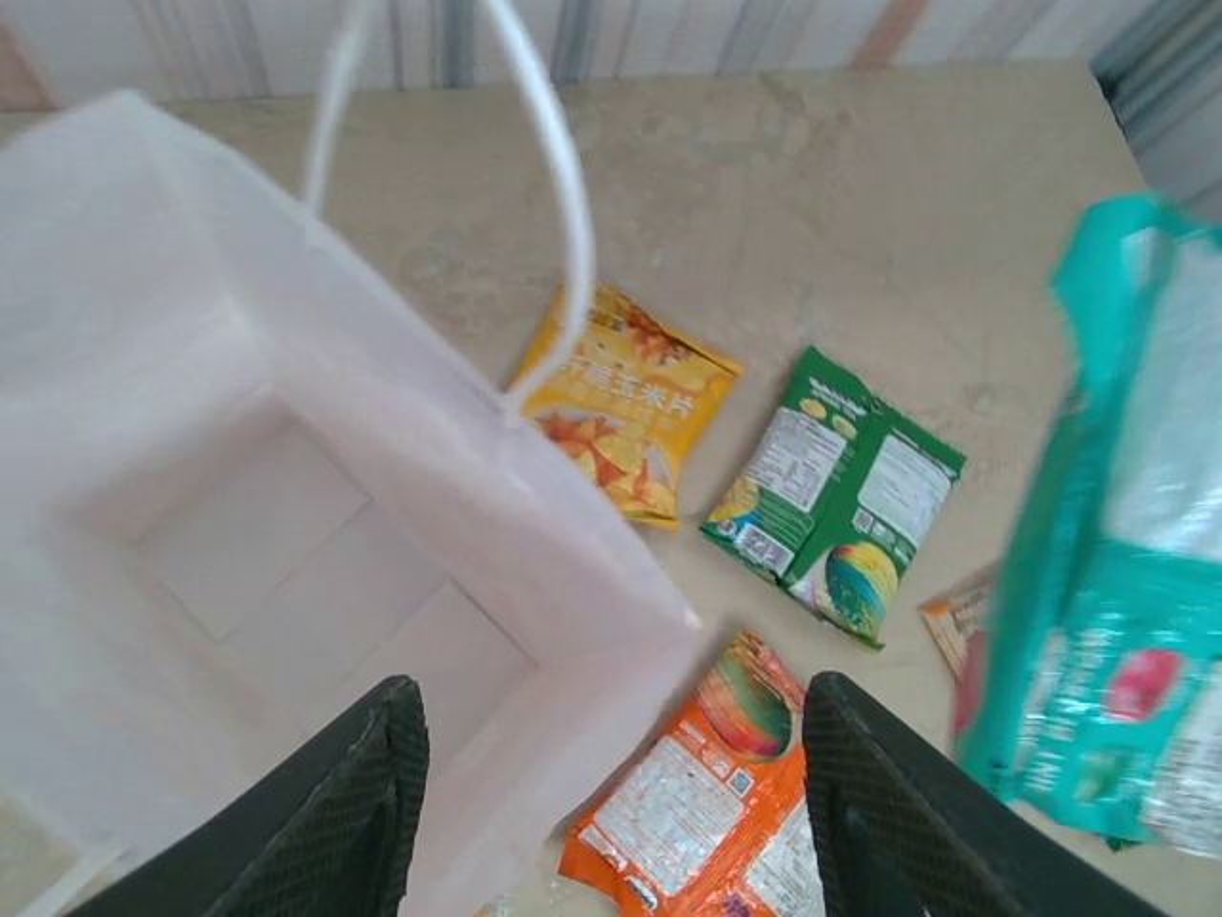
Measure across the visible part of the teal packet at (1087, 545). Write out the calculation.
True size ~ 12.8 cm
Endpoints: (1087, 213), (1087, 830)
Apparent size = 830 - 213 = 617 px
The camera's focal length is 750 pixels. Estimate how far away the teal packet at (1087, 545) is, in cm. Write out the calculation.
Depth = focal length * true size / apparent size = 750 * 12.8 / 617 = 15.6 cm
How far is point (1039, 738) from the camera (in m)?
0.154
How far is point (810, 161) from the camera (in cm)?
58.5
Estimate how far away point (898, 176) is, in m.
0.599
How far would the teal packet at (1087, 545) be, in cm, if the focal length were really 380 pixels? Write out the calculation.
Depth = focal length * true size / apparent size = 380 * 12.8 / 617 = 7.9 cm
